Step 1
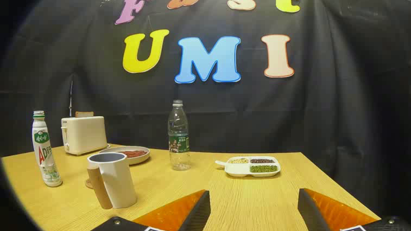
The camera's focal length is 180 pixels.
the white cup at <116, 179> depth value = 26.8 cm
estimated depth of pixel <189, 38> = 95.3 cm
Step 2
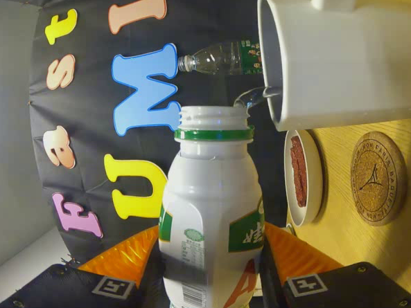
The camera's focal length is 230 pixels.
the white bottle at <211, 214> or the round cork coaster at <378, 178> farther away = the round cork coaster
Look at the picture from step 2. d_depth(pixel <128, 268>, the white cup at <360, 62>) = 2.1 cm
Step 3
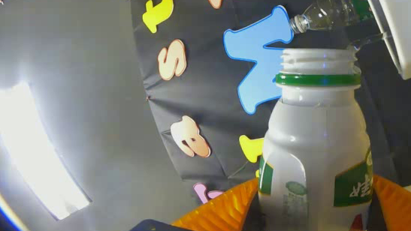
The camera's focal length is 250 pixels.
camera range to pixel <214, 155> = 116.6 cm
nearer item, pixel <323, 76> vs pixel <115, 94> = pixel <323, 76>
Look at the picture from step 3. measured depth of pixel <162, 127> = 139.8 cm
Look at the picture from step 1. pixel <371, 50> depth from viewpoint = 48.9 cm
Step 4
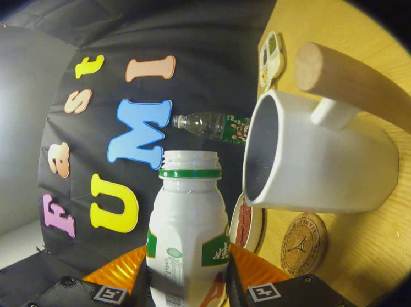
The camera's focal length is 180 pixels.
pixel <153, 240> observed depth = 9.2 cm
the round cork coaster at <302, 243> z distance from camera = 13.2 cm
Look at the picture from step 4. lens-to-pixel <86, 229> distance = 78.2 cm
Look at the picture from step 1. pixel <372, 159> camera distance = 48.9 cm
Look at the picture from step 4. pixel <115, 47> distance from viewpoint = 83.7 cm
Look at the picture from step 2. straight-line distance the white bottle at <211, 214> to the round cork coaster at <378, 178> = 13.5 cm
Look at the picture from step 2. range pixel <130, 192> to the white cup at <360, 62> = 97.8 cm
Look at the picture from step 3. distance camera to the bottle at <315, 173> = 8.8 cm
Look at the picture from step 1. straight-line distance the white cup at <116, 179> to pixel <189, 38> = 92.9 cm
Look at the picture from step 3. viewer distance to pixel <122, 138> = 170.1 cm
